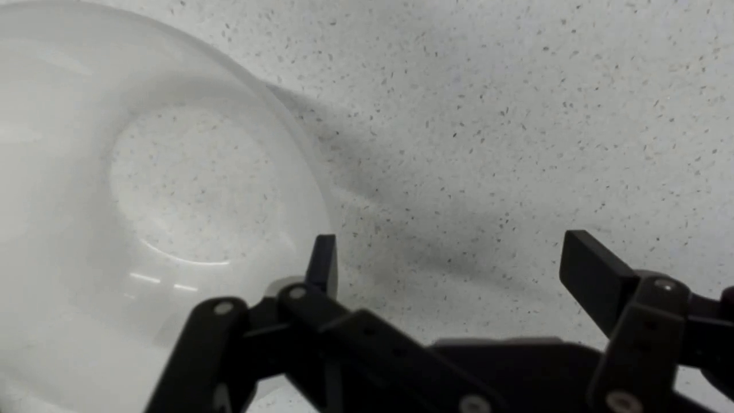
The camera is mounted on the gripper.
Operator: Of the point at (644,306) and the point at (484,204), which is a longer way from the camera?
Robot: point at (484,204)
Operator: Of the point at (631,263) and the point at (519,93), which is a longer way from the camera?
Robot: point at (631,263)
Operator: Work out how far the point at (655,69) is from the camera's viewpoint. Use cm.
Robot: 23.7
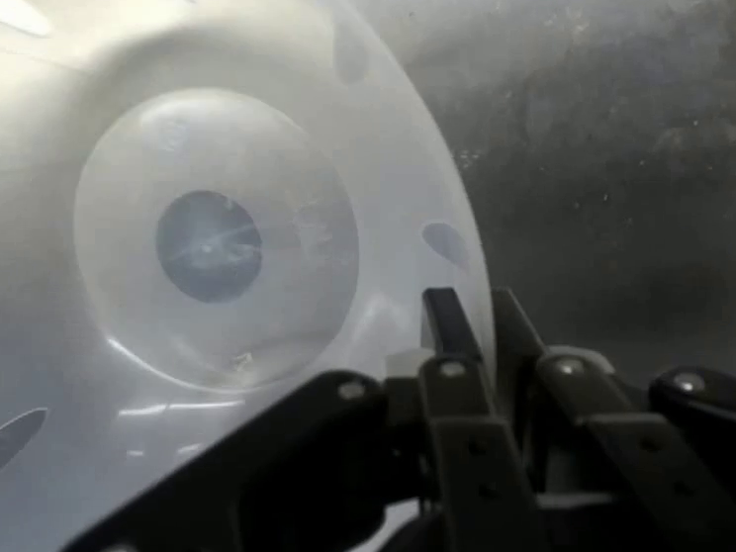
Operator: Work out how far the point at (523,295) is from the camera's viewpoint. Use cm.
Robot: 22.8
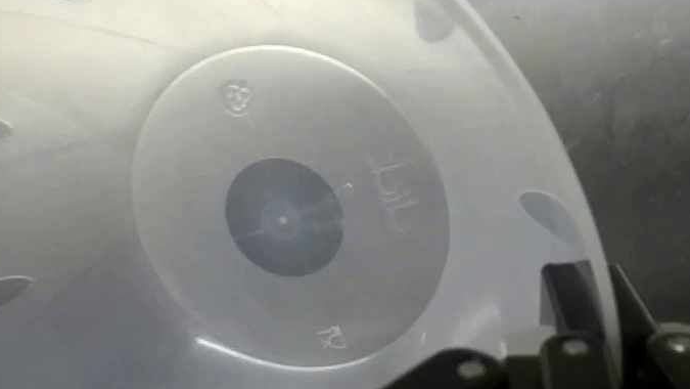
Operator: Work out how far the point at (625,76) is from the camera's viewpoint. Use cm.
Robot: 23.4
